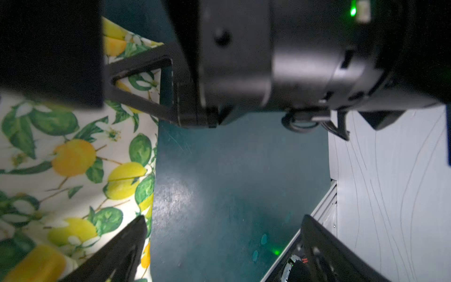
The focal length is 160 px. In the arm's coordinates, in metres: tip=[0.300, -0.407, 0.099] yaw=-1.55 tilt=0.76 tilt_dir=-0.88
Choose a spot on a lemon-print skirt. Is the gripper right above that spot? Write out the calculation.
Lemon-print skirt: at (77, 158)
Going straight down, the gripper lands at: (169, 187)
Offset right in the image: about -0.069 m
Offset up in the image: about 0.036 m
Image right, in the arm's axes = (cos(yaw), sin(yaw)) = (cos(-1.55), sin(-1.55)) = (0.021, -1.000)
Image up, in the arm's axes = (-sin(yaw), cos(yaw)) = (1.000, 0.021)
Move = offset right * image right + offset up * image up = -0.069 * (0.021, -1.000) + 0.036 * (1.000, 0.021) = (0.035, 0.070) m
Target = tip + move = (0.300, -0.407) + (0.035, 0.070) = (0.335, -0.337) m
Length of the move = sqrt(0.035^2 + 0.070^2) = 0.078 m
Lined up (within 0.02 m)? 0.078 >= 0.02, so no
